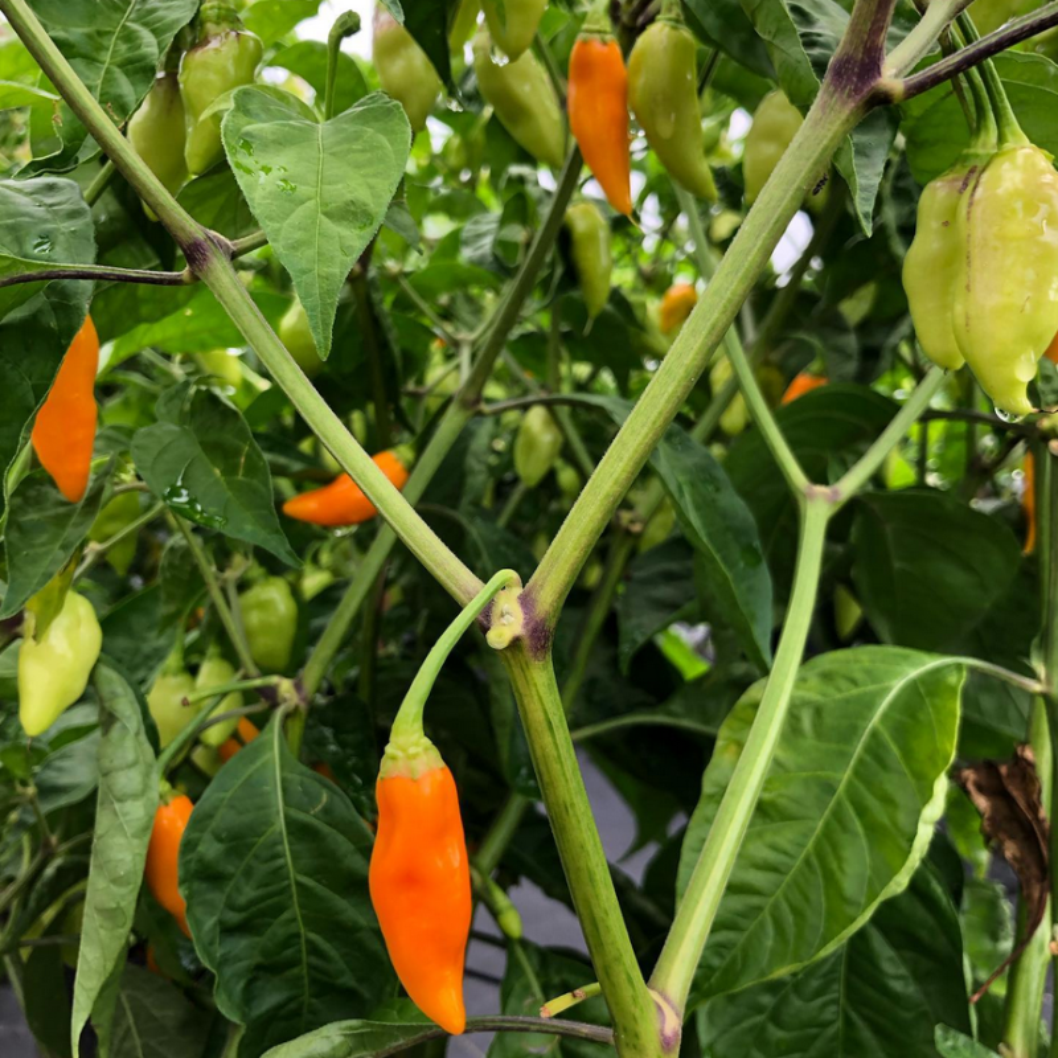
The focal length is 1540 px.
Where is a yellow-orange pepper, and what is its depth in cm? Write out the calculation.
Location: (70, 417)
Opposite edges: (61, 492), (87, 316)
Size in the image = √((87 − 61)² + (492 − 316)²) = 178 px
True size ≈ 5.1 cm
Depth = focal length × true size / size in the image = 1540 × 5.1 / 178 = 44.1 cm
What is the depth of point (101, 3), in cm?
42.9
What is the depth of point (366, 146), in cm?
38.2
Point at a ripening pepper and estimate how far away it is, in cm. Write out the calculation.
Location: (601, 110)
Opposite edges: (590, 17), (619, 210)
Size in the image = √((619 − 590)² + (210 − 17)²) = 195 px
True size ≈ 6.1 cm
Depth = focal length × true size / size in the image = 1540 × 6.1 / 195 = 48.2 cm
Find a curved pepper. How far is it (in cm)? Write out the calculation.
Location: (671, 102)
Opposite edges: (653, 23), (692, 193)
Size in the image = √((692 − 653)² + (193 − 23)²) = 174 px
True size ≈ 5.4 cm
Depth = focal length × true size / size in the image = 1540 × 5.4 / 174 = 47.8 cm
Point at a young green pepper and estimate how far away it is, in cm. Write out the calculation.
Location: (56, 663)
Opposite edges: (28, 734), (82, 595)
Size in the image = √((82 − 28)² + (734 − 595)²) = 149 px
True size ≈ 4.4 cm
Depth = focal length × true size / size in the image = 1540 × 4.4 / 149 = 45.5 cm
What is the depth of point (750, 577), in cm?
49.5
